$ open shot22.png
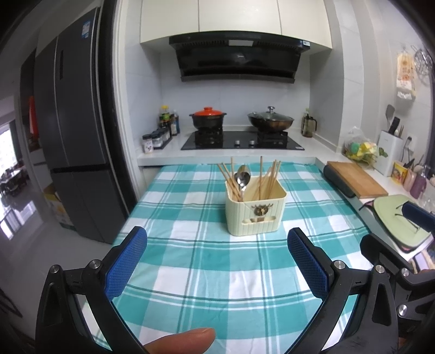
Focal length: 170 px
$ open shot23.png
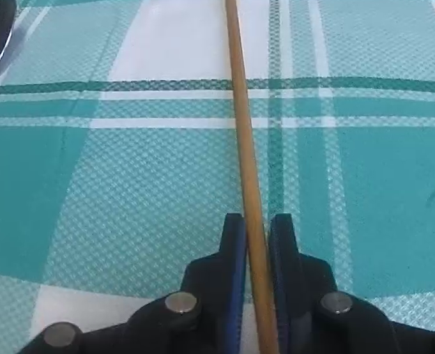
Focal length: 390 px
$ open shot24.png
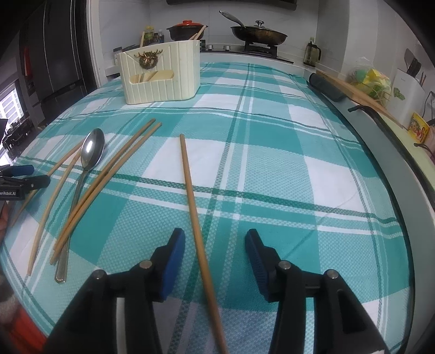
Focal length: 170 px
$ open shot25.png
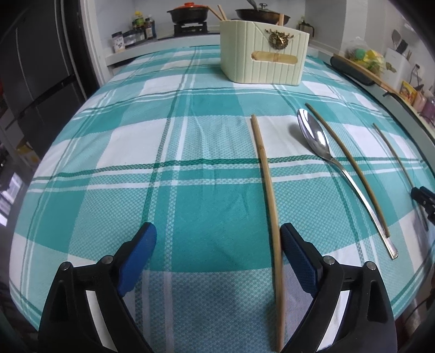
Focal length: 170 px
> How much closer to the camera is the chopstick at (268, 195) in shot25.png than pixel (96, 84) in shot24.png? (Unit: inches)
19.2 inches
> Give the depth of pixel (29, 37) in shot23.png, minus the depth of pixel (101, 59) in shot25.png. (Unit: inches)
-10.4 inches
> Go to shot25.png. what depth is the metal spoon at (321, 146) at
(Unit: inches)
5.8 inches
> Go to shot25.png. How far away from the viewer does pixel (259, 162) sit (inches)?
5.9 inches
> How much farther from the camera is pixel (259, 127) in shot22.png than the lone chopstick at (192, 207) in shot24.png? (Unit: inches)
34.1 inches
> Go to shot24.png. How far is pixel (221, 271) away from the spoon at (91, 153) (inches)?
7.8 inches
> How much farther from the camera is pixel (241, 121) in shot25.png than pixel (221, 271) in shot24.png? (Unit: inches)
3.3 inches
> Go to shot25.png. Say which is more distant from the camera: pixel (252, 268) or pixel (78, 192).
Pixel (78, 192)
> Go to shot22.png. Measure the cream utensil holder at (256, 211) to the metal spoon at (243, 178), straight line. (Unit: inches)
4.3 inches
